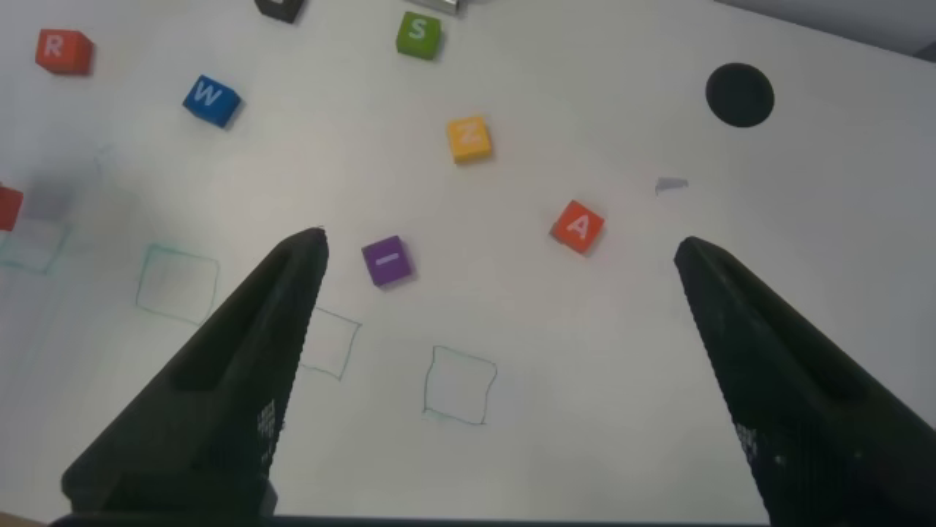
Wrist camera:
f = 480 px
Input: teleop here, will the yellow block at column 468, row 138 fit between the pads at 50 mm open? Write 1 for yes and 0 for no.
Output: 1
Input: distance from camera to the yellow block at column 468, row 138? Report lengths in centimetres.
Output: Approximately 37.0 cm
